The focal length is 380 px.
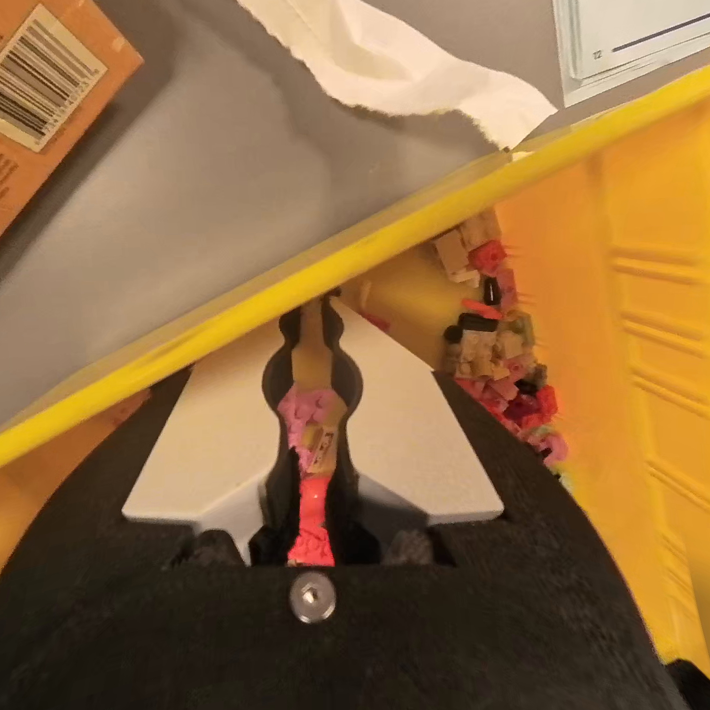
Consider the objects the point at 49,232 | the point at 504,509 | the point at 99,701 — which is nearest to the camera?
the point at 99,701

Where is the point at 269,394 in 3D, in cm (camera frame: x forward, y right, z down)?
(9.2, -2.1, 0.9)

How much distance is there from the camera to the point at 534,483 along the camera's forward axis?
0.07m

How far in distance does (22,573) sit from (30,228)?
0.417 feet

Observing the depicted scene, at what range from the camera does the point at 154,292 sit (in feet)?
0.47

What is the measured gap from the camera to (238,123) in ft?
0.42

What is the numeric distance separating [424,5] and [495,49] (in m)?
0.03

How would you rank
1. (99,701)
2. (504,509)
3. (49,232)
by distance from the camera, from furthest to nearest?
(49,232)
(504,509)
(99,701)

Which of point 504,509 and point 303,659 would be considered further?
point 504,509

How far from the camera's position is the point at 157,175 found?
0.13 m

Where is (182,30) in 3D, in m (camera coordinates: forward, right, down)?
(0.115, -0.058, -0.108)

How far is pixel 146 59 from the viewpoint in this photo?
0.12 meters

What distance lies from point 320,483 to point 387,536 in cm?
11.5

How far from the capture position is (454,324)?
17.9cm

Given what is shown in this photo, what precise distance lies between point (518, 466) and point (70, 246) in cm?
16.0

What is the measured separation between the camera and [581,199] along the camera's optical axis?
0.392 ft

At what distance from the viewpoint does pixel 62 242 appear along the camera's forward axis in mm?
129

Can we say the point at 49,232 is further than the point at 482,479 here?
Yes

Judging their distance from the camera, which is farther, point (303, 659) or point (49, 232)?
point (49, 232)

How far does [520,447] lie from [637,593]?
9.29 inches

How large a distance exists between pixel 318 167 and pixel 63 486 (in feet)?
0.42

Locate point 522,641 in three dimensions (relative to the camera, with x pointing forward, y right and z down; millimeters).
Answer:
(50, 20, 35)

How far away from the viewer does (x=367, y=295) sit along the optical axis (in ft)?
0.54
